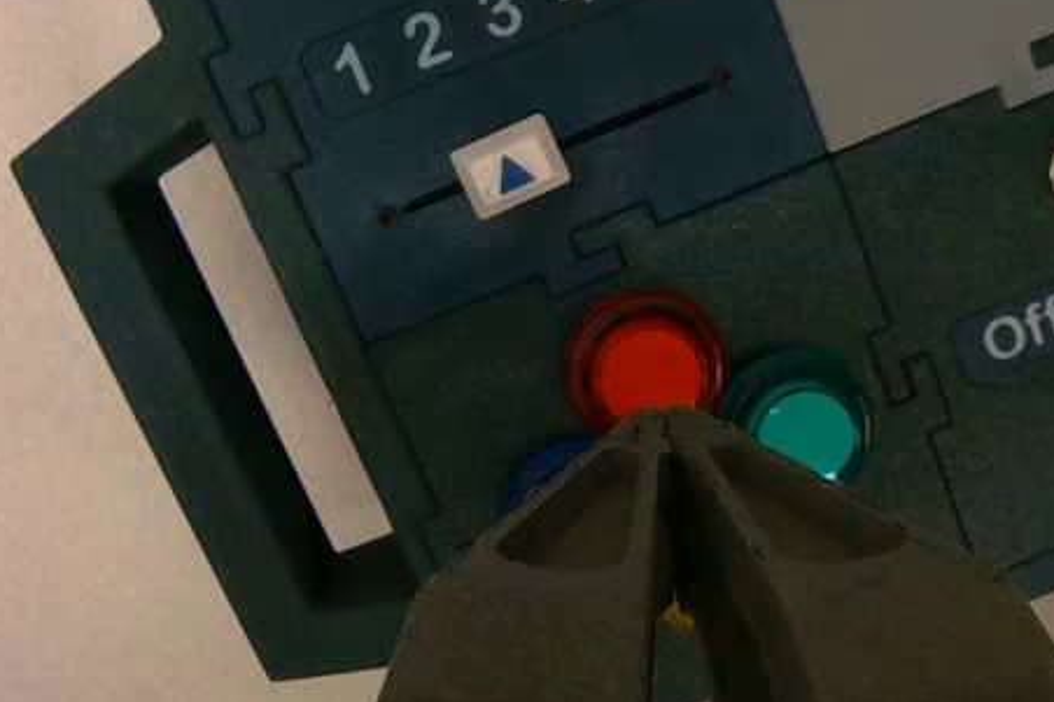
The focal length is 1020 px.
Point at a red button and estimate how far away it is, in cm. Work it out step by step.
Pixel: (647, 353)
Edge pixels: (570, 371), (719, 341)
Apparent span = √((719 - 570)² + (371 - 341)²) = 152 px
True span ≈ 3.0 cm
Depth = focal length · true span / apparent span = 1020 · 3.0 / 152 = 20.1 cm
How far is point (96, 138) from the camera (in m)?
0.19
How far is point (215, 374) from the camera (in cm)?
20.5
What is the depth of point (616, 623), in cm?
7.9
